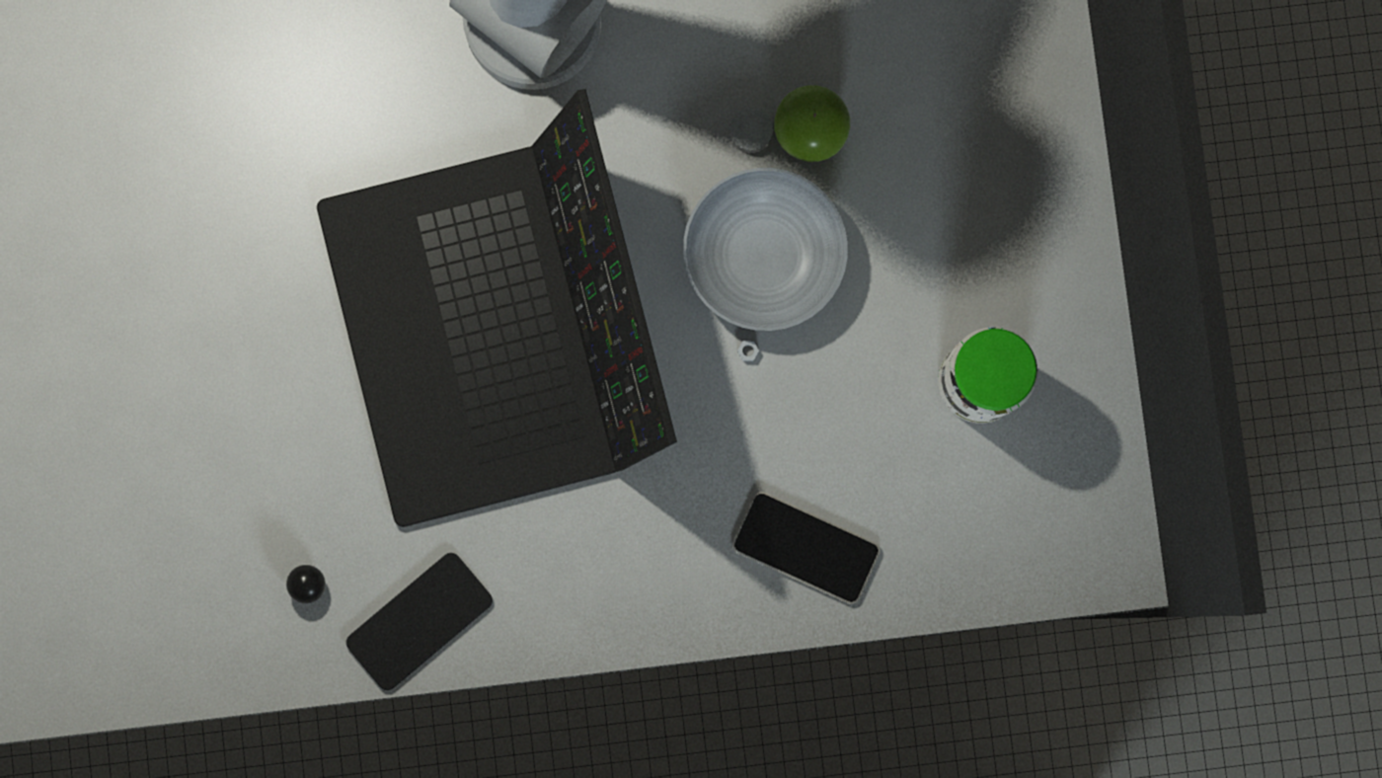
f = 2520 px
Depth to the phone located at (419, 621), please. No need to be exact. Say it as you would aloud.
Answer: Two hundred fifty-six centimetres.
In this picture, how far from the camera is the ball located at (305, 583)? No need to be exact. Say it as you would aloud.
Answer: Two hundred fifty-three centimetres.
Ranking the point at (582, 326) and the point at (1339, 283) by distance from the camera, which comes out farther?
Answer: The point at (1339, 283).
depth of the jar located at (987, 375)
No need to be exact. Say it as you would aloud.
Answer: Two hundred forty-seven centimetres.
